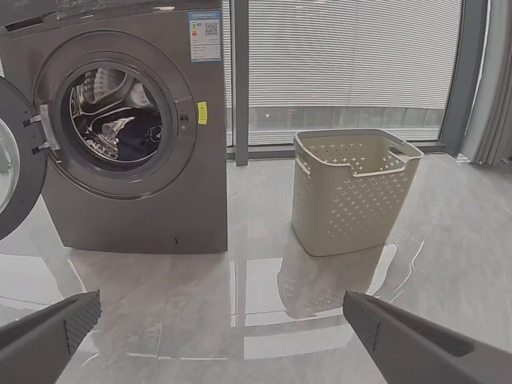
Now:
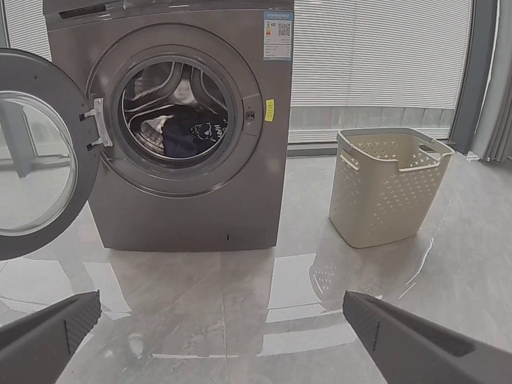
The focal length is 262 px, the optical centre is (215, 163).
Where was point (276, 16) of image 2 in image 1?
[201, 16]
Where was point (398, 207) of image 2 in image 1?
[358, 214]
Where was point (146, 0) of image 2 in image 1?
[76, 10]
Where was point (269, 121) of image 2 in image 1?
[202, 124]
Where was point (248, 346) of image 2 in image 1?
[180, 350]
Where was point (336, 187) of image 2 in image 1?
[295, 191]
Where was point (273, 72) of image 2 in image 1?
[202, 74]
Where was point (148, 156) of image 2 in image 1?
[95, 159]
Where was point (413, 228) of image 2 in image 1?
[381, 236]
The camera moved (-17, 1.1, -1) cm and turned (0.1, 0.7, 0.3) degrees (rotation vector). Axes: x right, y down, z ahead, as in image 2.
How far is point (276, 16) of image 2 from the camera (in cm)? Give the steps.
In image 1: (201, 16)
Lens distortion: too large to triangulate
Depth by eye ~ 52.5 cm
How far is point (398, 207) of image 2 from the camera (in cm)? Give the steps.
In image 1: (358, 214)
Lens distortion: too large to triangulate
Depth by eye ~ 73.7 cm
